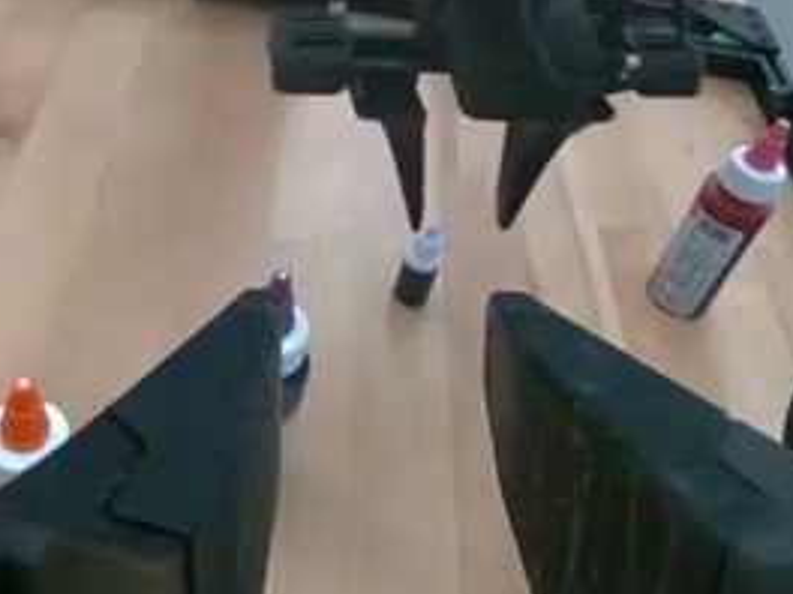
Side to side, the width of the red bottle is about 1.4 inches.
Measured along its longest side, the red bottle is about 4.6 inches.
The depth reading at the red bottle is 19.2 inches.
